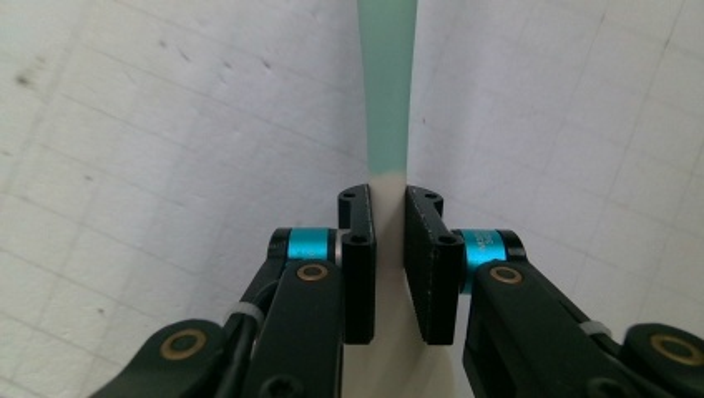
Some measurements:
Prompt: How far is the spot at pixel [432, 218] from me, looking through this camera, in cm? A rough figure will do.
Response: Around 8 cm.

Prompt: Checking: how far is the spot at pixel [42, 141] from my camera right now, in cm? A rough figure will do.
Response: 13 cm or so.

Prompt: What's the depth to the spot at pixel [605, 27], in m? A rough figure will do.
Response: 0.13 m from the camera.

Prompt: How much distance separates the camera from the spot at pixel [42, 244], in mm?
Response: Close to 127 mm.

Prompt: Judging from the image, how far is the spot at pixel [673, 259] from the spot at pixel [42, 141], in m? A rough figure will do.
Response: I'd say 0.23 m.

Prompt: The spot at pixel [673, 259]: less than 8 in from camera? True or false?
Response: true

